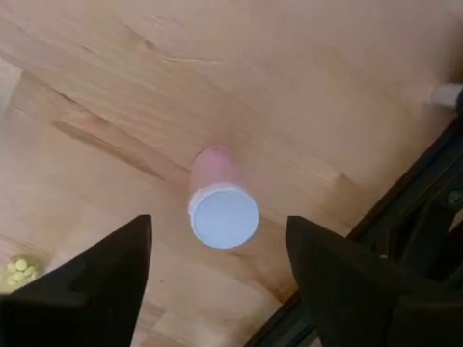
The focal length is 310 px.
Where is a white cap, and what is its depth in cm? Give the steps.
Position in the image: (224, 211)
Opposite edges: (190, 215), (258, 215)
Span in pixels = 258 − 190 = 68 px
Real span ≈ 2.6 cm
Depth = focal length × real span / span in pixels = 310 × 2.6 / 68 = 11.9 cm
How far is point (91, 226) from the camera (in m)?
0.191
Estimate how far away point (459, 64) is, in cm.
16.2
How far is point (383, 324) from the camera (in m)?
0.060
